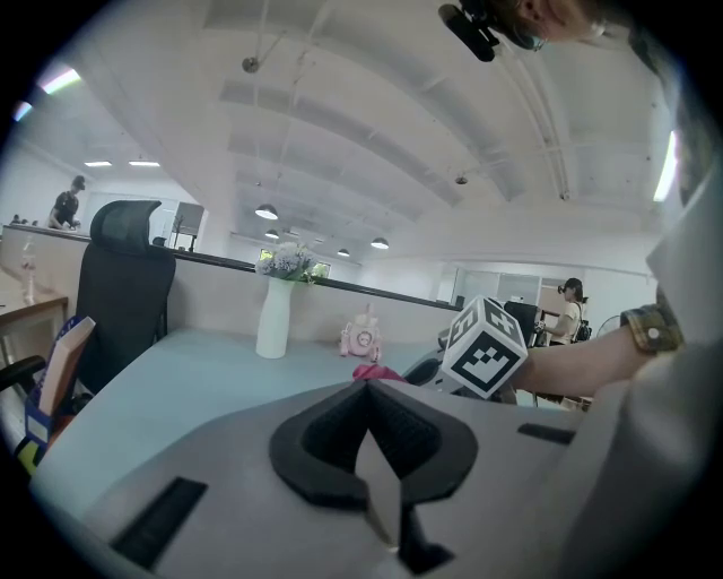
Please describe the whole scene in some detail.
A wide-angle camera looks past dark gripper jaws towards a pale table bearing flowers in a vase and a small pink object, while an arm beside a cube with black-and-white markers reaches in from the right. A black chair with a headrest stands to the left, next to a low partition. Other people are visible in the background of the large white room, which has ceiling lights and hanging lamps.
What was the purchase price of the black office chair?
The photo cannot tell that.
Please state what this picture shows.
The picture shows a fisheye view of a table in a bright, open indoor space, with a dark gripper in the foreground and a person's arm reaching in from the right.
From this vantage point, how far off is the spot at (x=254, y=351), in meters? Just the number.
0.45
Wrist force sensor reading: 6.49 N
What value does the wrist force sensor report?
6.49 N
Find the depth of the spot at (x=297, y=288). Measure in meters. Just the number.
0.61
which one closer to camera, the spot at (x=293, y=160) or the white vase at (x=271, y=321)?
white vase at (x=271, y=321)
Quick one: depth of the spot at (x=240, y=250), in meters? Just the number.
4.71
